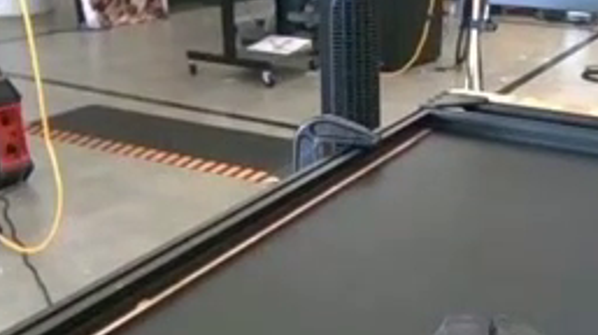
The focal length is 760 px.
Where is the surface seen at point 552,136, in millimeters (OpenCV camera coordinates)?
(256, -32, 735)

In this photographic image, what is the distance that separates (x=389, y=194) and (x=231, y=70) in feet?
12.96

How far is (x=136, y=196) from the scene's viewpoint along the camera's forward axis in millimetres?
2867

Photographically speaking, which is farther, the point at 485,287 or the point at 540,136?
the point at 540,136

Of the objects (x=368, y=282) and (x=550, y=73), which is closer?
(x=368, y=282)

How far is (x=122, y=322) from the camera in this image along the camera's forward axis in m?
0.47

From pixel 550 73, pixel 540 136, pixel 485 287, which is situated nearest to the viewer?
pixel 485 287

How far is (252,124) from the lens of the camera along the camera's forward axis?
358.5 cm

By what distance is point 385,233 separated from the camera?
0.56m

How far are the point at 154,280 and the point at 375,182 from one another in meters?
0.24

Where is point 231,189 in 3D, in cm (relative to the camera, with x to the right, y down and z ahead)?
(-23.6, 8.6, 286.9)

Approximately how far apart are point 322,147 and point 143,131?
9.638 feet

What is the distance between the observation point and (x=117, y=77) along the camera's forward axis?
4.47 metres

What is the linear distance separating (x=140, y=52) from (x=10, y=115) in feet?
6.87

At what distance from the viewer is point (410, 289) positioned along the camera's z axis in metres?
0.49

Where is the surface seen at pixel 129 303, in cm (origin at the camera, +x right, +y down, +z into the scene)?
(-10.2, 8.5, 48.1)

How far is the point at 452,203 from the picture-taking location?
61.2cm

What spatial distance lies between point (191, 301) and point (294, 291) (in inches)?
2.53

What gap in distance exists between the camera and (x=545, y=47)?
4.50m

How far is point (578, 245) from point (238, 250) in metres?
0.25

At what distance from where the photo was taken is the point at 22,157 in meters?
3.03

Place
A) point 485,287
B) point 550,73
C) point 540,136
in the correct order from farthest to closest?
point 550,73
point 540,136
point 485,287

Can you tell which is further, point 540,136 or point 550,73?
point 550,73
